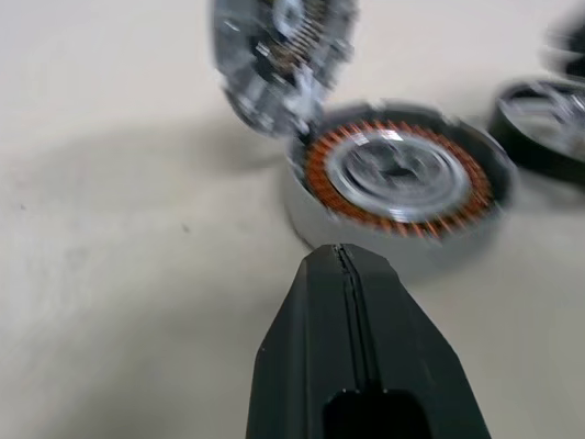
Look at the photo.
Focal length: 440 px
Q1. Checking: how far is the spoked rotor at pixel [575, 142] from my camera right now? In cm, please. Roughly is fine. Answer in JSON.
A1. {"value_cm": 20}

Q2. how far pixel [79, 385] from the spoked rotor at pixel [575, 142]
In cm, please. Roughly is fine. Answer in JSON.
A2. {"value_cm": 23}

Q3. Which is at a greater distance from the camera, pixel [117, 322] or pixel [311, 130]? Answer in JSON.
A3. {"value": "pixel [311, 130]"}

